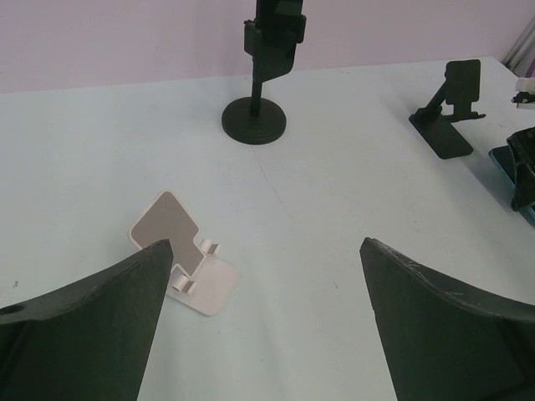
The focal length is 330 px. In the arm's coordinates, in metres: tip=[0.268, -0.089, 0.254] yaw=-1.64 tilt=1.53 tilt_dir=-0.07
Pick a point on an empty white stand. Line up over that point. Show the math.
Empty white stand: pixel (180, 260)
Spot straight below the gripper: (250, 360)
Offset right in the picture ≈ -0.079 m
Offset up in the picture ≈ 0.082 m
Picture right, in the arm's axes = (cos(yaw), sin(yaw)) = (cos(-1.64), sin(-1.64)) = (-0.069, -0.998)
Picture up, in the arm's axes = (-sin(yaw), cos(yaw)) = (0.998, -0.069)
Move = offset right × picture right + offset up × picture up = -0.079 × (-0.069, -0.998) + 0.082 × (0.998, -0.069) = (0.087, 0.073) m
Target = tip + move = (0.268, -0.089) + (0.087, 0.073) = (0.355, -0.016) m
Distance to move = √(0.087² + 0.073²) = 0.114 m
Lined up before the move (within 0.02 m)? 0.114 ≥ 0.02, so no
